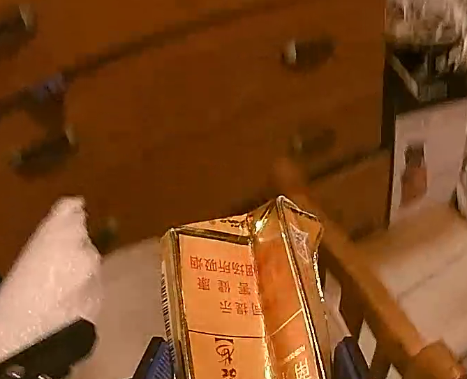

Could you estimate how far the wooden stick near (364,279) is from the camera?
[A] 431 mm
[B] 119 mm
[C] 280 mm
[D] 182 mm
[C]
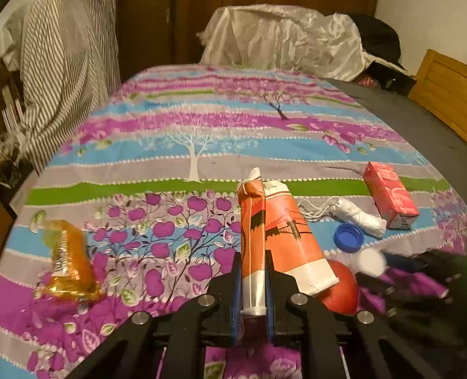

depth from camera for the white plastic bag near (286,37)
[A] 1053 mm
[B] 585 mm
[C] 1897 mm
[A]
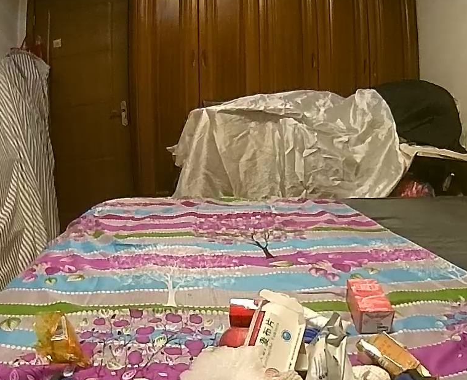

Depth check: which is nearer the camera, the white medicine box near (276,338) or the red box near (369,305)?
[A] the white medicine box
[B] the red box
[A]
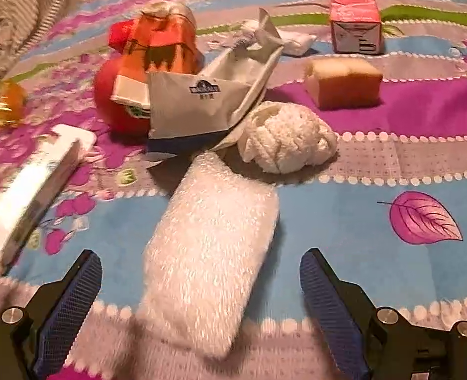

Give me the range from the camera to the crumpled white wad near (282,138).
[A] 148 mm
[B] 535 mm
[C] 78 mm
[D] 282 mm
[A]
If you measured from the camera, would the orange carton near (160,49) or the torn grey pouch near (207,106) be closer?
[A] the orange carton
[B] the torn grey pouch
[B]
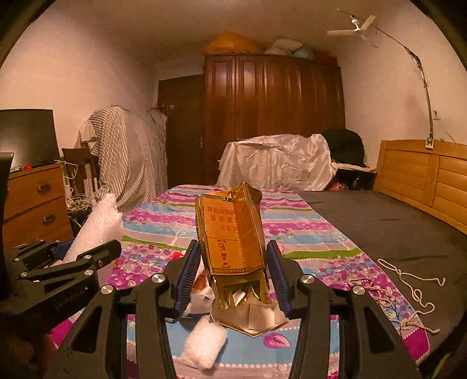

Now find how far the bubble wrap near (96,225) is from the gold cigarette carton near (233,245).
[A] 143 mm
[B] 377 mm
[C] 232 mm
[A]
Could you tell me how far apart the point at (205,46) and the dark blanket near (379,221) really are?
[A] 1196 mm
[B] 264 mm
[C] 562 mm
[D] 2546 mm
[D]
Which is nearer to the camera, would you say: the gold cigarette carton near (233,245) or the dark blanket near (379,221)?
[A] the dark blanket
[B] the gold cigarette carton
[B]
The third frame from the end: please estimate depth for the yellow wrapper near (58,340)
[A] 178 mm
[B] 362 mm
[B]
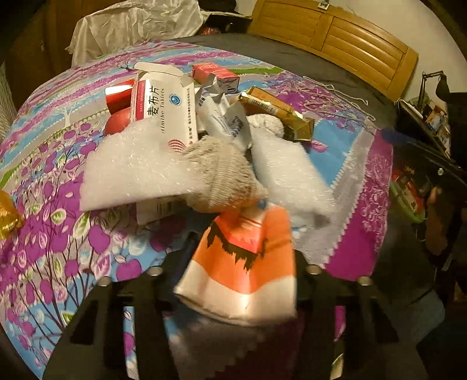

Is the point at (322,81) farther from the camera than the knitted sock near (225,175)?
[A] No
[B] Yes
[B]
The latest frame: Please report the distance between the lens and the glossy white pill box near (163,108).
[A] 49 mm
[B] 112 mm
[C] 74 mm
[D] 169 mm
[B]
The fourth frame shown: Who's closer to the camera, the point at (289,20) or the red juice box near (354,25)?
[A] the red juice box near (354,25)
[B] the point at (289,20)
[A]
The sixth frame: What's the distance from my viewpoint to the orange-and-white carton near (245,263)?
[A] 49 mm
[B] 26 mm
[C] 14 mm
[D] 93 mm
[D]
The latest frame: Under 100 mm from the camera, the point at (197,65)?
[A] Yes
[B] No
[B]
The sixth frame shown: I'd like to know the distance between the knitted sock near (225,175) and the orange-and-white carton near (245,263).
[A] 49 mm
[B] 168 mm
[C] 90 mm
[A]
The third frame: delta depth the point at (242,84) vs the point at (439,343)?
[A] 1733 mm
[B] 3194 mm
[A]
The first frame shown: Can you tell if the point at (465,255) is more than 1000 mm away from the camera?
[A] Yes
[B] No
[B]
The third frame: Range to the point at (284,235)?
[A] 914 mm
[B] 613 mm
[A]
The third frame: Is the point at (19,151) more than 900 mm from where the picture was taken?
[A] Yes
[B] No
[A]
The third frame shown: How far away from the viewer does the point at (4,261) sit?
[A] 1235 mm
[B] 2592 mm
[A]
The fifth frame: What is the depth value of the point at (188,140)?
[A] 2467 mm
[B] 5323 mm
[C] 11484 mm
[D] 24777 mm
[A]
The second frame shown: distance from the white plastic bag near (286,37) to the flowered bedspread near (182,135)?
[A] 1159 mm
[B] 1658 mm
[A]
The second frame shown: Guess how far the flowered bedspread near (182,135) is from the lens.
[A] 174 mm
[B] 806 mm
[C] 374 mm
[C]
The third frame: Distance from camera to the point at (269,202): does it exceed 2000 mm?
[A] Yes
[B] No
[B]
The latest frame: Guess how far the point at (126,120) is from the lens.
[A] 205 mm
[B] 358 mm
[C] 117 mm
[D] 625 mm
[C]
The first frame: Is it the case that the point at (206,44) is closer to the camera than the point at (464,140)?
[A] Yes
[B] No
[A]
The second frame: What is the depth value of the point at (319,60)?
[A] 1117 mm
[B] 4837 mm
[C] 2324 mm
[A]
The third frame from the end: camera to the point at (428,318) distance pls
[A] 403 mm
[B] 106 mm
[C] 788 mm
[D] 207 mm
[B]
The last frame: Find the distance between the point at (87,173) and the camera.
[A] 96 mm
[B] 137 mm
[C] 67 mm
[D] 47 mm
[A]
